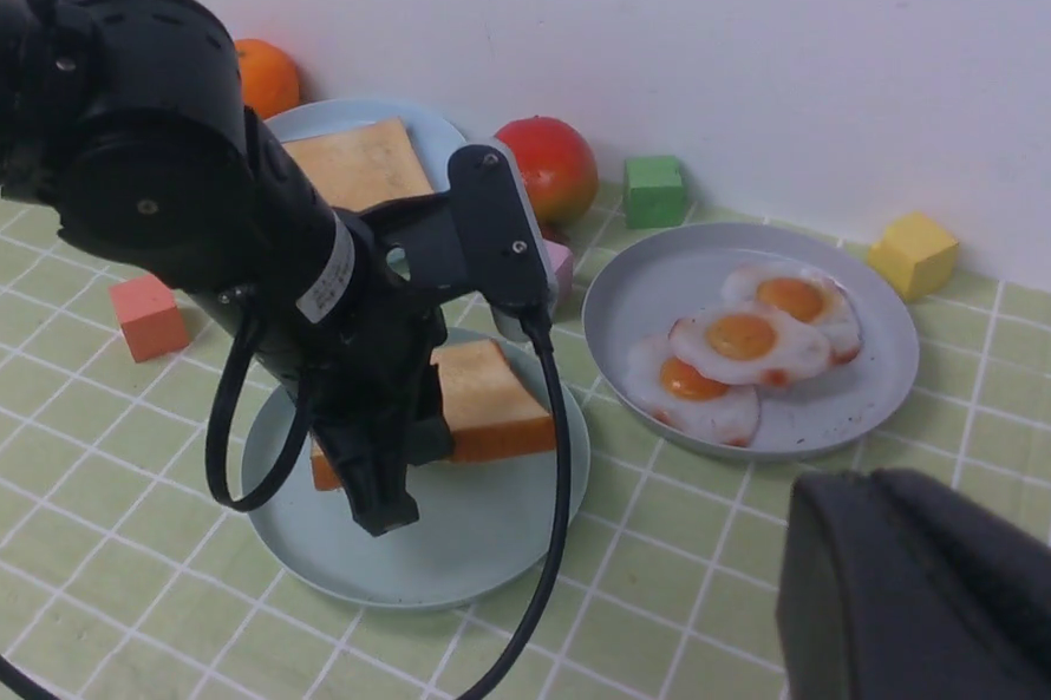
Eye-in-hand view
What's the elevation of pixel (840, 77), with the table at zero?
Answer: Approximately 4.5 in.
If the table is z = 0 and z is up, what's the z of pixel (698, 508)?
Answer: Approximately 0.0 in.
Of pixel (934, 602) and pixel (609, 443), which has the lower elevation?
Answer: Pixel (609, 443).
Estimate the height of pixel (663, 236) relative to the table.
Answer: Approximately 0.7 in.
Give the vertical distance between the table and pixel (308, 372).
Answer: Approximately 6.6 in.
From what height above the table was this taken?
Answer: Approximately 18.4 in.
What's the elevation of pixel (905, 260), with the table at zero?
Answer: Approximately 1.2 in.
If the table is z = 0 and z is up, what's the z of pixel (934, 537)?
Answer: Approximately 15.3 in.
